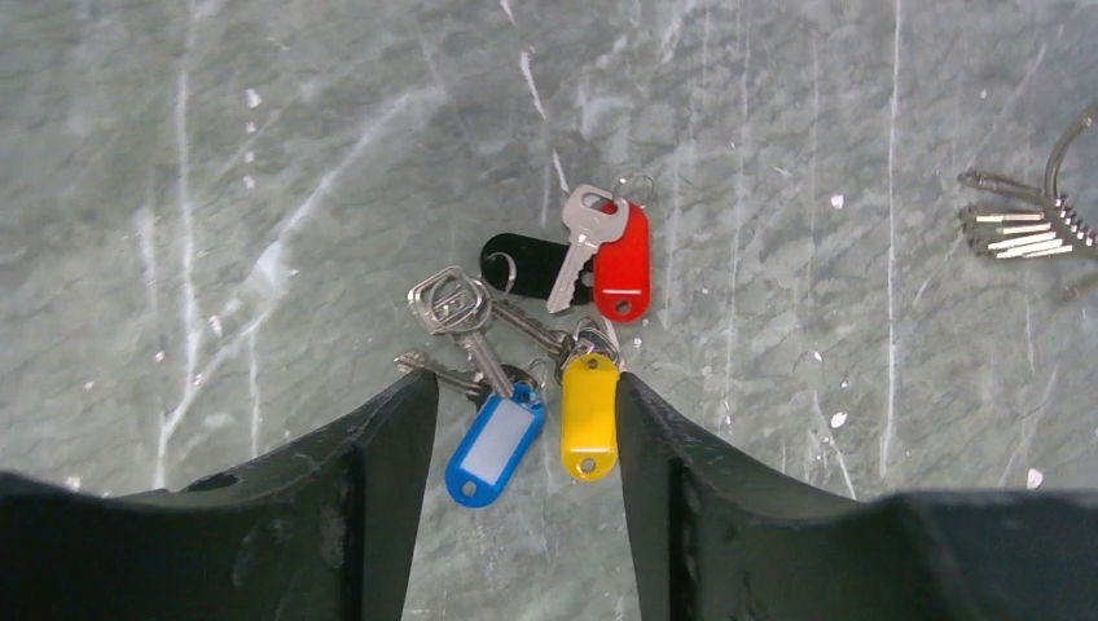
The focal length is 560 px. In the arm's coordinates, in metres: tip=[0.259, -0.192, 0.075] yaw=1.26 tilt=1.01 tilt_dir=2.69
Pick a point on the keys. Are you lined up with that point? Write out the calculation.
Keys: at (558, 344)
Where the gripper would land if it went straight down: (497, 377)
Error right in the image: about 0.023 m
Error up in the image: about 0.013 m
Image right, in the arm's axes = (cos(yaw), sin(yaw)) = (cos(1.26), sin(1.26)) = (0.306, 0.952)
Image up, in the arm's axes = (-sin(yaw), cos(yaw)) = (-0.952, 0.306)
Move = error right * image right + error up * image up = 0.023 * (0.306, 0.952) + 0.013 * (-0.952, 0.306) = (-0.005, 0.026) m
Goal = tip + move = (0.259, -0.192) + (-0.005, 0.026) = (0.254, -0.166) m
Distance to move = sqrt((-0.005)^2 + 0.026^2) = 0.026 m
Lined up (within 0.02 m)? 0.026 >= 0.02, so no
